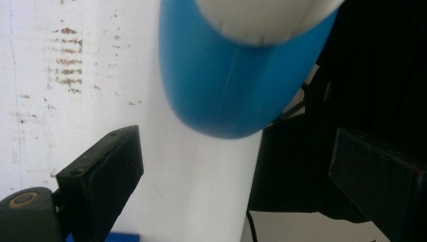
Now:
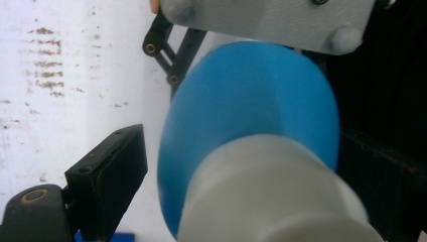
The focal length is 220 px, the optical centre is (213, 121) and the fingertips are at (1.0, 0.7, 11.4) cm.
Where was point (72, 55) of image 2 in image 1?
[92, 54]
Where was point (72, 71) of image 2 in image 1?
[90, 69]
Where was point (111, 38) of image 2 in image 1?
[130, 39]
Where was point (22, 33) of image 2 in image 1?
[48, 32]
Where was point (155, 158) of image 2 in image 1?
[164, 157]
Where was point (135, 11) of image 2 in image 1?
[154, 15]
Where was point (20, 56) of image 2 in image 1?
[43, 54]
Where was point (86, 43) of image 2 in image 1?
[106, 43]
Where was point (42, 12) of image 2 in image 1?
[68, 14]
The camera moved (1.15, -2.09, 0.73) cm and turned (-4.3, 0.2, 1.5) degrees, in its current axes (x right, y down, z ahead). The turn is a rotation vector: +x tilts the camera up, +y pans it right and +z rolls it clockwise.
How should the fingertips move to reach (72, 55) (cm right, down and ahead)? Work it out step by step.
Match in image 1: (92, 54)
Lens distortion: small
Corrected for the turn = (92, 54) rotated by (4.3, -0.2, -1.5) degrees = (86, 39)
Shift in y = 39 − 55 = -16 px
Pixels from centre = 39 − 121 = -82 px
Depth = (focal length × move down − pixels from centre × move ahead) / shift = (220 × (-2.09) − (-82) × 0.73) / (-16) = (-459.8 − (-59.86)) / (-16) = -399.94 / (-16) = 25.0 cm
Right of the camera ≈ -16.3 cm
Down from the camera ≈ -7.5 cm
From the fingertips = (right, down, depth) − fingertips = (-16.3, -7.5, 25.0) − (1.0, 0.7, 11.4) = (-17.3, -8.2, 13.6) cm
Would the fingertips close on that exact spot? no
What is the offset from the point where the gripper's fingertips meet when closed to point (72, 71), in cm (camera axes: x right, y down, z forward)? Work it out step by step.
Match in image 1: (90, 69)
Lens distortion: small
Corrected for the turn = (90, 69) rotated by (4.3, -0.2, -1.5) degrees = (85, 54)
Shift in y = 54 − 71 = -17 px
Pixels from centre = 54 − 121 = -67 px
Depth = (focal length × move down − pixels from centre × move ahead) / shift = (220 × (-2.09) − (-67) × 0.73) / (-17) = (-459.8 − (-48.91)) / (-17) = -410.89 / (-17) = 24.2 cm
Right of the camera ≈ -15.8 cm
Down from the camera ≈ -5.6 cm
From the fingertips = (right, down, depth) − fingertips = (-15.8, -5.6, 24.2) − (1.0, 0.7, 11.4) = (-16.8, -6.3, 12.8) cm
Would the fingertips close on that exact spot? no
